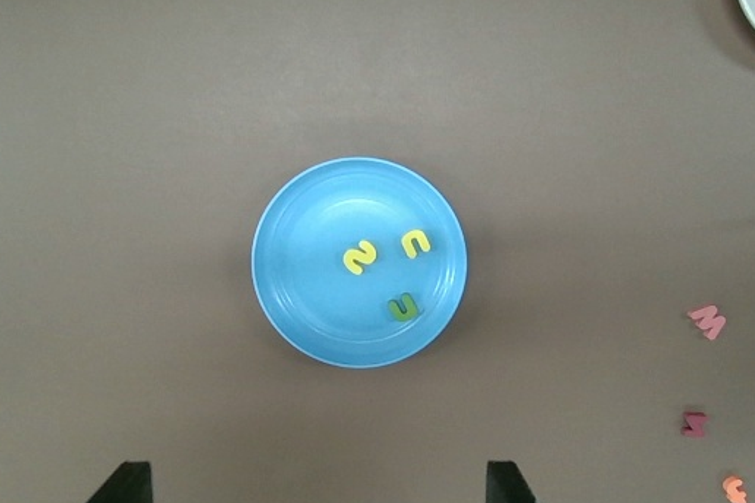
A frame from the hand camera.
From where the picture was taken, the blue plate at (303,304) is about 21.4 in away.
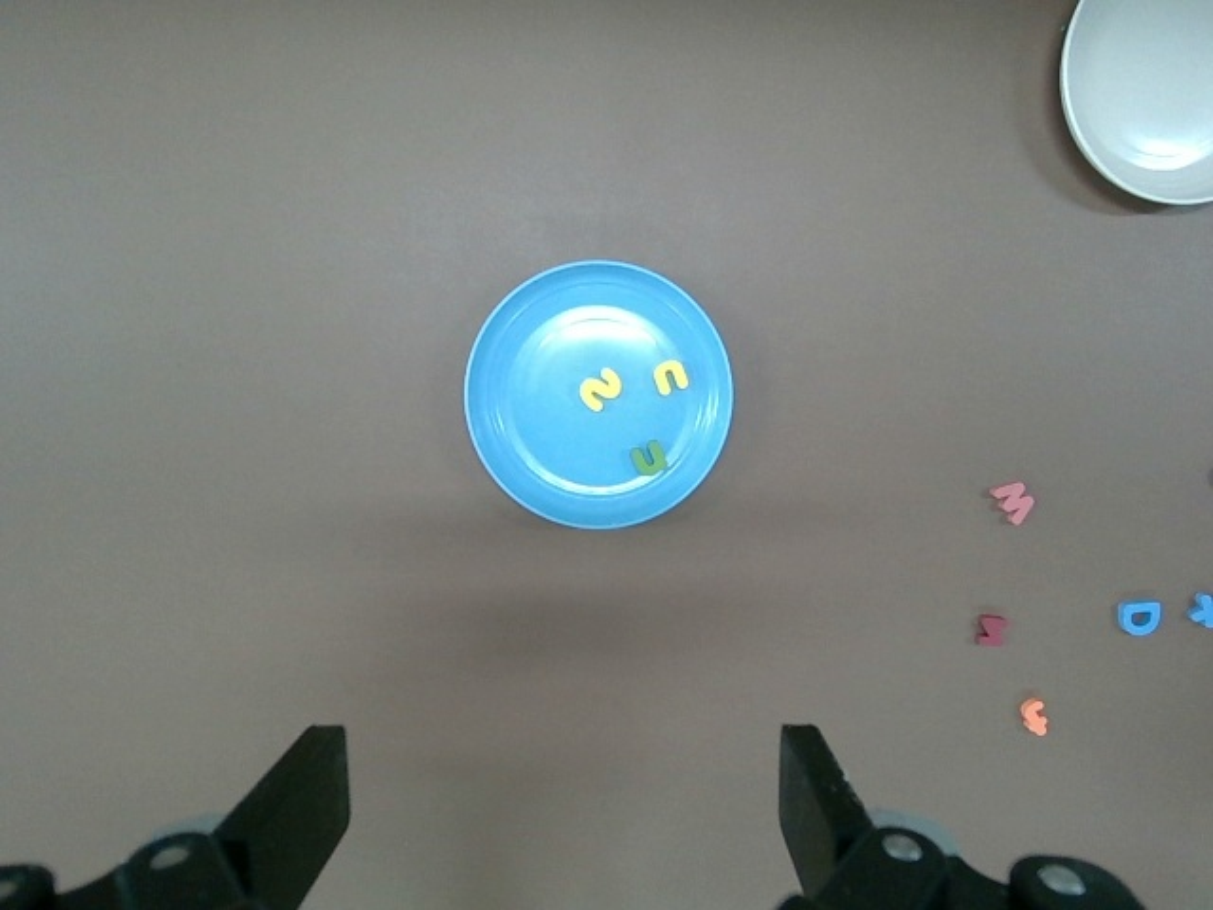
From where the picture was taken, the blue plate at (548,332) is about 21.7 in away.
